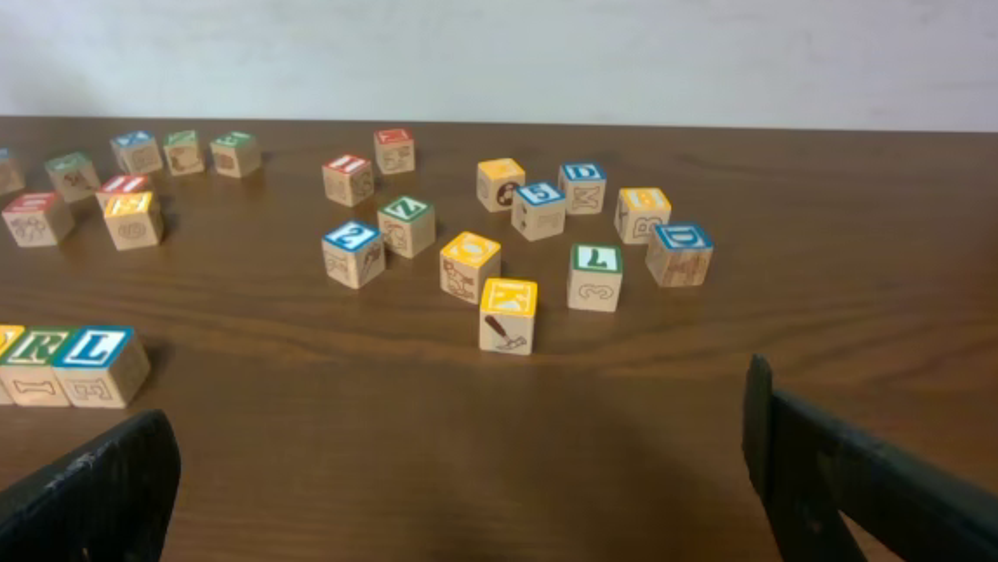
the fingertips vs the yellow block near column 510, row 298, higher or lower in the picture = lower
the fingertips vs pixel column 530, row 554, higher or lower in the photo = higher
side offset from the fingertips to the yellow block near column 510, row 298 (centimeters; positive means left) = -3.3
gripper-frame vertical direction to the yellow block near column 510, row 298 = down
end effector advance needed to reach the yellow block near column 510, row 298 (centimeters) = 20.5
